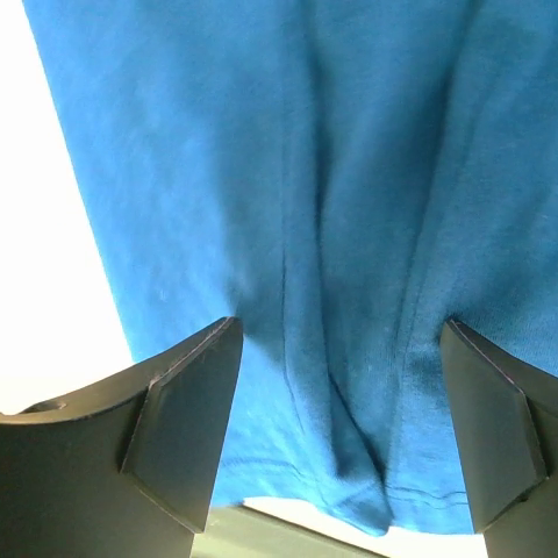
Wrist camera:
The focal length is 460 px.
How far ahead of the fingertips is the blue cloth located at 353,173, measured along the gripper's pointing direction, in m? A rough figure will do. Tell me briefly.
Looks like 0.02 m.
